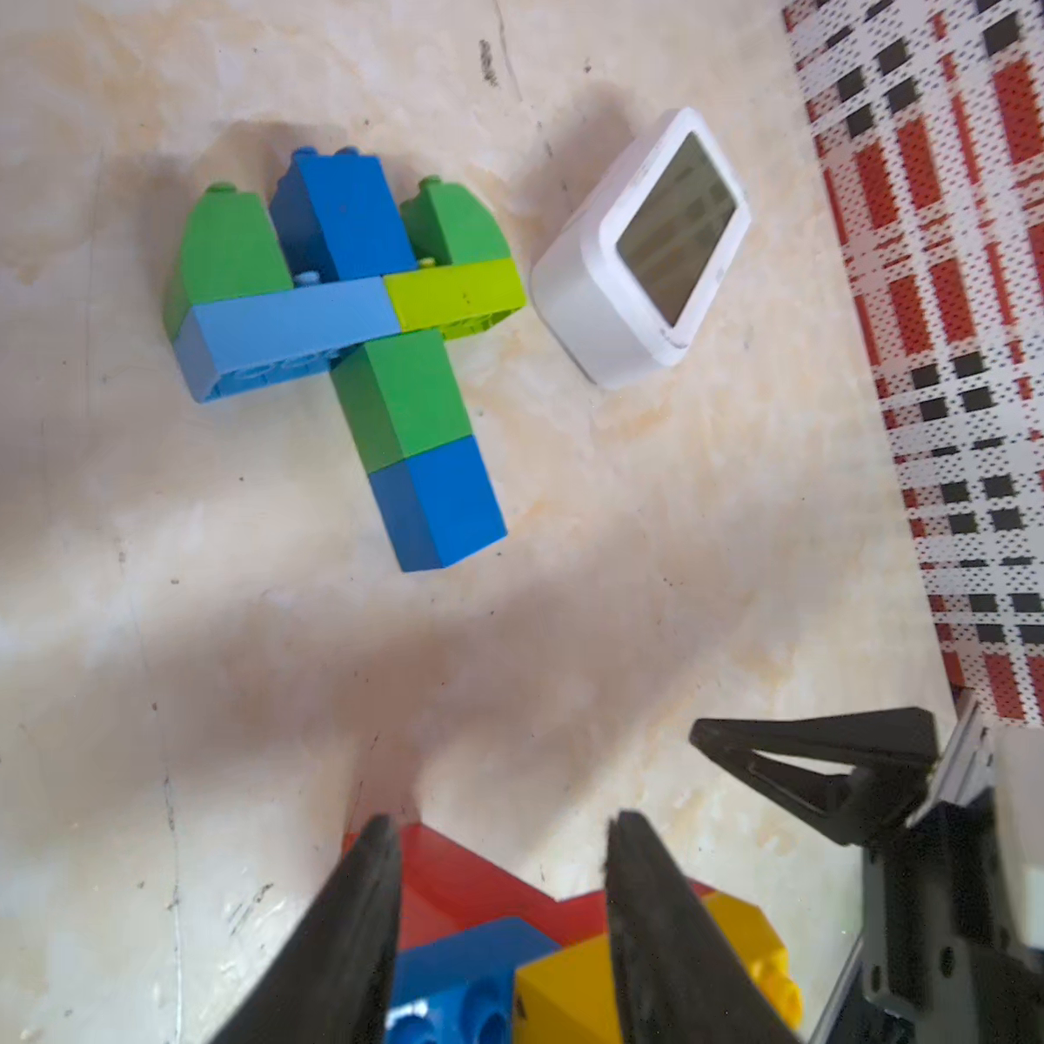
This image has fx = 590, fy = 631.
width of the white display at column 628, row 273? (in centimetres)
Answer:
Close to 7.9 cm.
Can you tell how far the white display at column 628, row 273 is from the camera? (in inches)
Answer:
Approximately 10.3 in.
